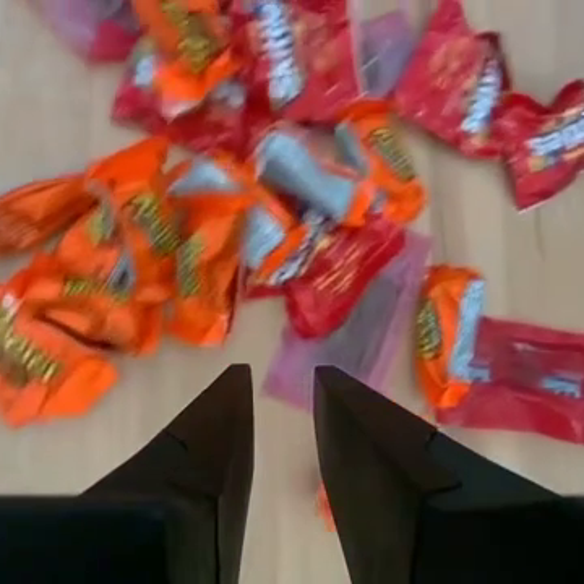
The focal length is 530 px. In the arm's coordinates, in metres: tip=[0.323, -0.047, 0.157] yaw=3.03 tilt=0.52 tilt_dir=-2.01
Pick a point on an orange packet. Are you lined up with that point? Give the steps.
Orange packet: pixel (451, 310)
Going straight down, the gripper lands at: (207, 380)
Error right in the image ≈ 0.125 m
Error up in the image ≈ 0.036 m
Image right, in the arm's axes = (cos(yaw), sin(yaw)) = (cos(3.03), sin(3.03)) = (-0.994, 0.111)
Image up, in the arm's axes = (-sin(yaw), cos(yaw)) = (-0.111, -0.994)
Move = error right · image right + error up · image up = 0.125 · (-0.994, 0.111) + 0.036 · (-0.111, -0.994) = (-0.128, -0.022) m
New position = tip + move = (0.323, -0.047) + (-0.128, -0.022) = (0.195, -0.069) m
Length of the move = √((-0.128)² + (-0.022)²) = 0.130 m
Lined up (within 0.02 m)? 0.130 ≥ 0.02, so no
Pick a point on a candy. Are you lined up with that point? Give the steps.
Candy: pixel (558, 135)
Going straight down, the gripper lands at: (207, 380)
Error right in the image ≈ 0.198 m
Error up in the image ≈ 0.139 m
Image right, in the arm's axes = (cos(yaw), sin(yaw)) = (cos(3.03), sin(3.03)) = (-0.994, 0.111)
Image up, in the arm's axes = (-sin(yaw), cos(yaw)) = (-0.111, -0.994)
Move = error right · image right + error up · image up = 0.198 · (-0.994, 0.111) + 0.139 · (-0.111, -0.994) = (-0.212, -0.116) m
New position = tip + move = (0.323, -0.047) + (-0.212, -0.116) = (0.111, -0.163) m
Length of the move = √((-0.212)² + (-0.116)²) = 0.242 m
Lined up (within 0.02 m)? 0.242 ≥ 0.02, so no
